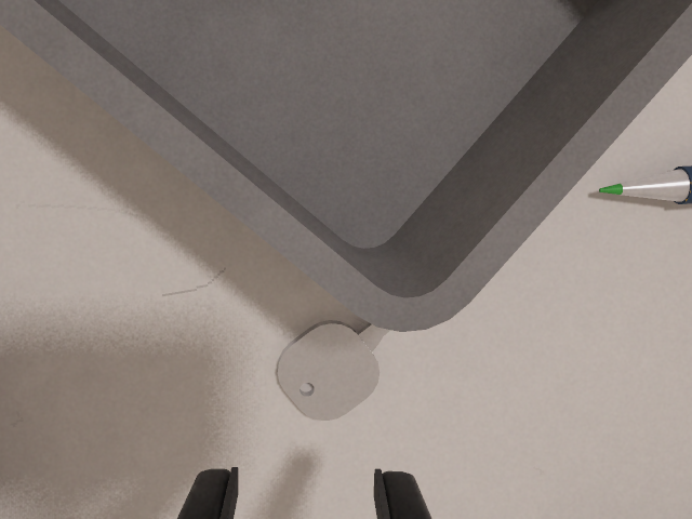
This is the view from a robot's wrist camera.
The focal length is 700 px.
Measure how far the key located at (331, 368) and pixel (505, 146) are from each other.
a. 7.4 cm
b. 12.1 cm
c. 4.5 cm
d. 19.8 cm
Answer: a
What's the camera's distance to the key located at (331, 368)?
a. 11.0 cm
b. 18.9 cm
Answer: b
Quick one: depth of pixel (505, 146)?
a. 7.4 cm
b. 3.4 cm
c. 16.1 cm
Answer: c
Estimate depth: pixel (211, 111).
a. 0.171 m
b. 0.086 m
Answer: a
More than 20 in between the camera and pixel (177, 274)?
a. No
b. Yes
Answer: a
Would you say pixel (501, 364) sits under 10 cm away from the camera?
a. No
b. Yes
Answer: a
